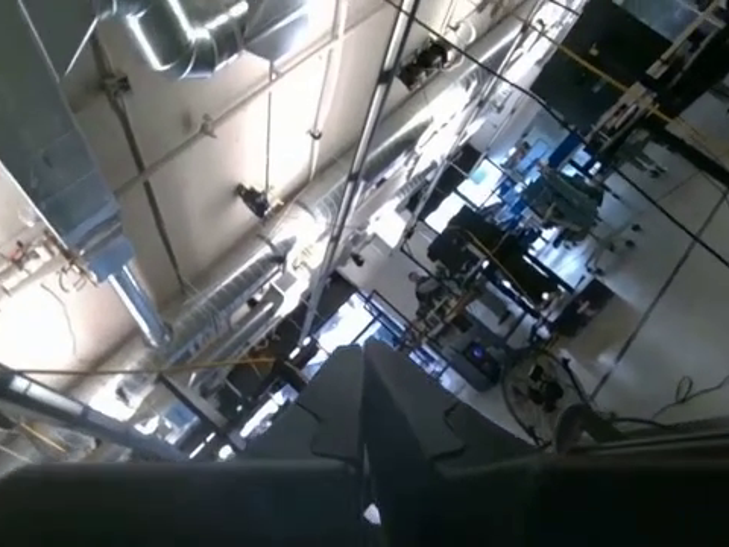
So how far away from us is the point at (351, 180) in this picture? Measure in metres. Tell me briefly.
That's 4.35m.
Say how far the point at (306, 281) is from the point at (59, 281). Measure in metres. Tell me briefly.
About 2.76m apart.
Give the depth of the point at (175, 149) relative to the camera. Measure in metres. Tell me briefly.
3.09m, roughly.
In this photo, does the point at (59, 281) lie less than 1m from the point the shot was taken from? Write 1 for yes and 0 for no.
0
what is distance of the point at (306, 281) to the camera
Measure in metres. Tell me briefly.
5.23m.
Compared with the point at (456, 294), is the point at (576, 356) farther from the camera? Write 1 for yes and 0 for no.
0
